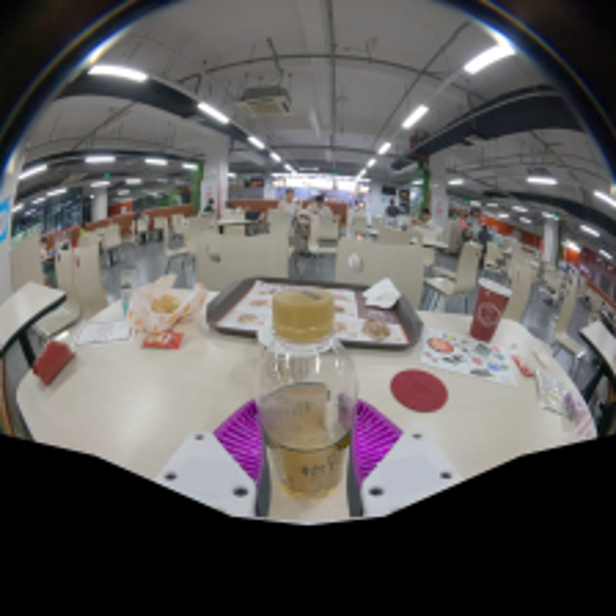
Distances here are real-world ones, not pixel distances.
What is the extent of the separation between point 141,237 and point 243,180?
3581 millimetres

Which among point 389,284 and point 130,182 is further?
point 130,182

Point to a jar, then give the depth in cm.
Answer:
(303,413), 9.7 cm

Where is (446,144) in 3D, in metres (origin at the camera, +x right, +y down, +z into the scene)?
(3.148, -3.720, 3.810)

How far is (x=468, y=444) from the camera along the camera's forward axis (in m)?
0.204

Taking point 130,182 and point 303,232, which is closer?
point 303,232

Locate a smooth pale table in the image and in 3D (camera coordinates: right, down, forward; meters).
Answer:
(166, 400), at (-0.186, 0.122, 0.255)

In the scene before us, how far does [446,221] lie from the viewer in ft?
18.331

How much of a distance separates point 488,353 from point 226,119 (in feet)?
15.940

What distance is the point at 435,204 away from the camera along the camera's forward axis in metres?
5.519

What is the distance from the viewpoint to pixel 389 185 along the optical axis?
6.819 m

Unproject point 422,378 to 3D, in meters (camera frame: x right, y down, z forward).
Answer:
(0.173, 0.110, 0.328)

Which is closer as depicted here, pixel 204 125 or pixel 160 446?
pixel 160 446

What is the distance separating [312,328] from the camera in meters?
0.097

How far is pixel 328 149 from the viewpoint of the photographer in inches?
252.86

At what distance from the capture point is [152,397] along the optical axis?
0.830 ft

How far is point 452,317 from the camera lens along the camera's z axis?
53.8 centimetres

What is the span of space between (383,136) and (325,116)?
1812 millimetres

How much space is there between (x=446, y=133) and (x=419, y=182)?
8.067 ft
